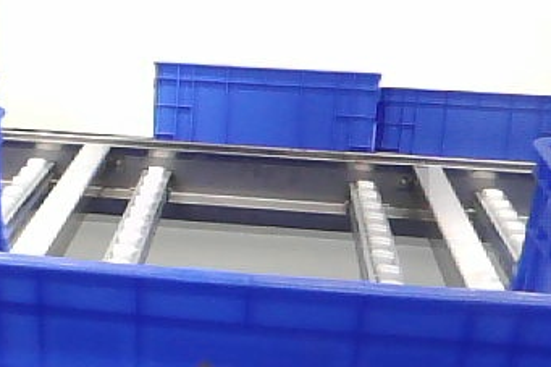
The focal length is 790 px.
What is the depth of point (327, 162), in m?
1.158
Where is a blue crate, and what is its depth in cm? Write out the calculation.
Position in the image: (212, 104)
Edge pixels: (156, 101), (375, 113)
Size in pixels = √((375 - 156)² + (113 - 101)²) = 219 px
Actual size ≈ 41.9 cm
Distance from the camera = focal length · actual size / size in pixels = 790 · 41.9 / 219 = 151.1 cm
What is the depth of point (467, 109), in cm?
181.2
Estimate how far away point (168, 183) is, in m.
1.155
